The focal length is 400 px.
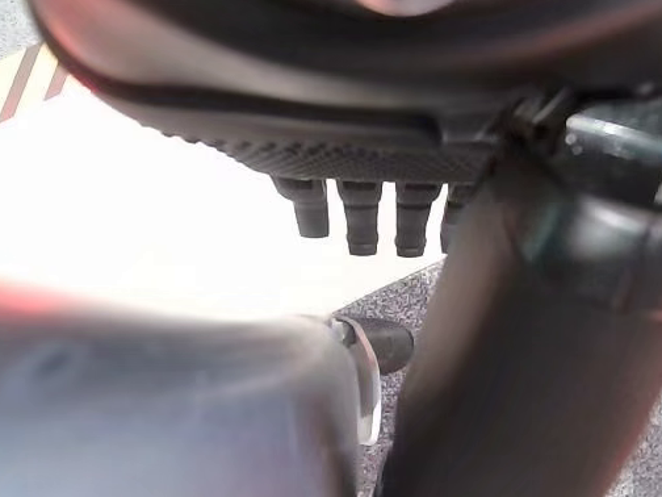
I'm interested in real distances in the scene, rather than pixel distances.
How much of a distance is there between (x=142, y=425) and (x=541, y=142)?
8.2 centimetres

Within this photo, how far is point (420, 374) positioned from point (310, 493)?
0.119ft

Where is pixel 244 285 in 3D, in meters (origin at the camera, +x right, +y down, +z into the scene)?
(-0.107, 0.049, 0.521)

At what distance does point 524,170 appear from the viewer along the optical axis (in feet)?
0.199

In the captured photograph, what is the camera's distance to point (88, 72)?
0.231ft

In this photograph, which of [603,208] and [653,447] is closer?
[603,208]

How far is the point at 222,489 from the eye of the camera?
0.070 m

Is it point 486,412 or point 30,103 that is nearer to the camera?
point 486,412

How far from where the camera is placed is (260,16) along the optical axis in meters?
0.056

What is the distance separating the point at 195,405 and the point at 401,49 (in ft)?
0.240

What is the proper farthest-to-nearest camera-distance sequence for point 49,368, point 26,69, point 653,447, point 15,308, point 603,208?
point 26,69, point 653,447, point 15,308, point 49,368, point 603,208

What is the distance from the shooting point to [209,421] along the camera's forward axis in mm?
79

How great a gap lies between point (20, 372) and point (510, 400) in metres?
0.084

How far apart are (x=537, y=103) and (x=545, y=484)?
62 mm

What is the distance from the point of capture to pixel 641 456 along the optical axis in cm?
45.4

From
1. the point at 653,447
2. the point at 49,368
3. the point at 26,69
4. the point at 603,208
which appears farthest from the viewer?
the point at 26,69

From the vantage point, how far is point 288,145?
7.4 cm

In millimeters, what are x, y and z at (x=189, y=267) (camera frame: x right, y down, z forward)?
(-174, 26, 529)

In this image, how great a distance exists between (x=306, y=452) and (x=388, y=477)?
0.063ft

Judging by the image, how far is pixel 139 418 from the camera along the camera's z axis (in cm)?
7.4

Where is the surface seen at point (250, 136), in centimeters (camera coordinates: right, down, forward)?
(-1.3, -1.9, 7.3)

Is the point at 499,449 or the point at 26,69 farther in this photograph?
the point at 26,69

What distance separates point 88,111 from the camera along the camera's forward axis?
0.577 m
